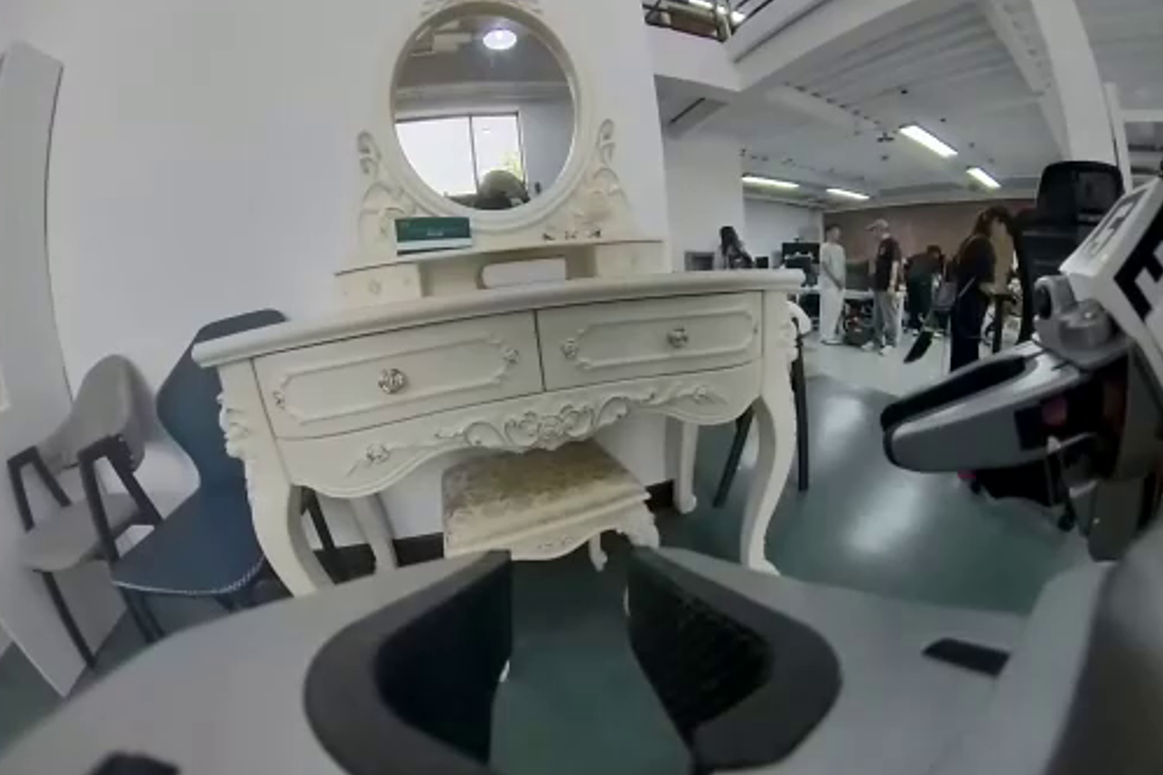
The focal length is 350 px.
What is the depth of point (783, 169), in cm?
324.2
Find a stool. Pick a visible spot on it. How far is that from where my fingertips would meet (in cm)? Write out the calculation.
Where the fingertips would meet: at (589, 546), depth: about 11.0 cm
Stool: at (535, 503), depth: about 54.2 cm
Forward = object depth - fingertip depth = 54.2 - 11.0 = 43.2 cm
Right of the fingertips: about -5.5 cm
Down from the fingertips: about 13.5 cm
Total distance = sqrt(forward^2 + right^2 + down^2) = sqrt(43.2^2 + (-5.5)^2 + 13.5^2) = 45.6 cm
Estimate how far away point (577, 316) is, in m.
0.469
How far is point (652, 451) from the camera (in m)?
1.013
